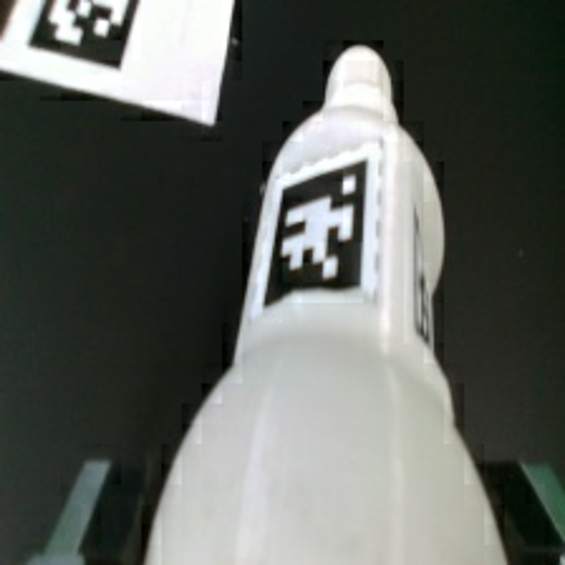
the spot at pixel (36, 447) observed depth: 14.4 cm
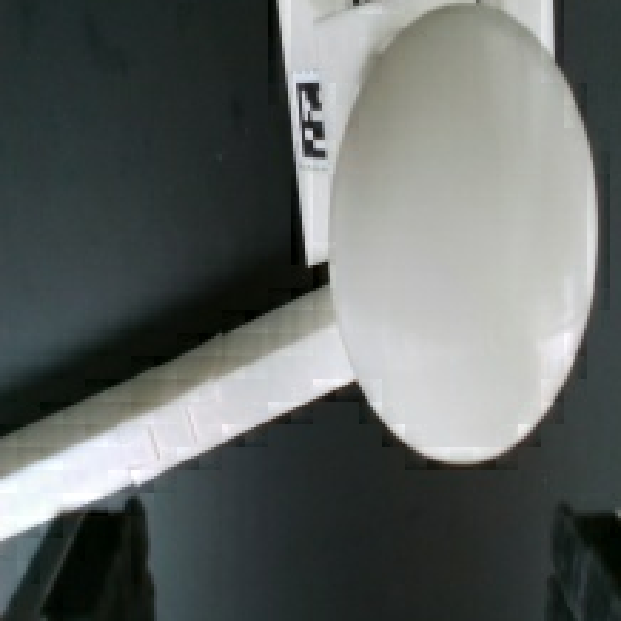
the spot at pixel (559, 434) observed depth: 27.2 cm
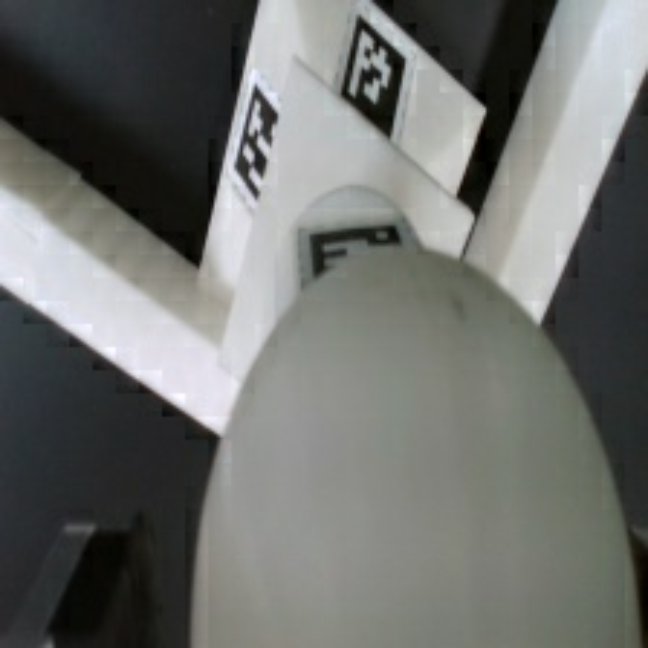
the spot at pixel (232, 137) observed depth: 17.9 cm
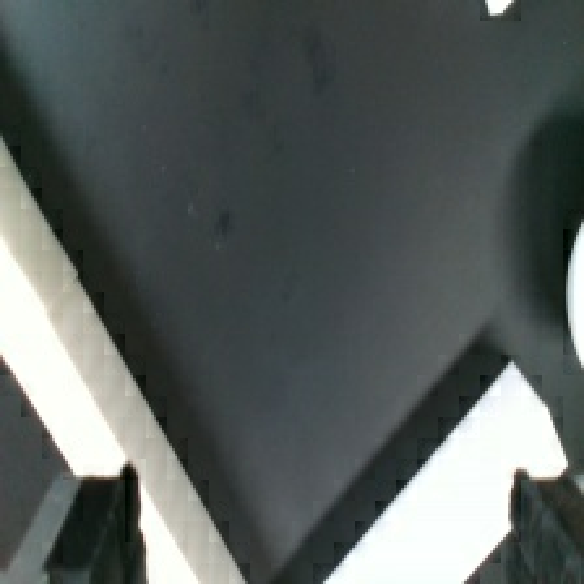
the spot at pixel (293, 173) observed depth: 19.2 cm
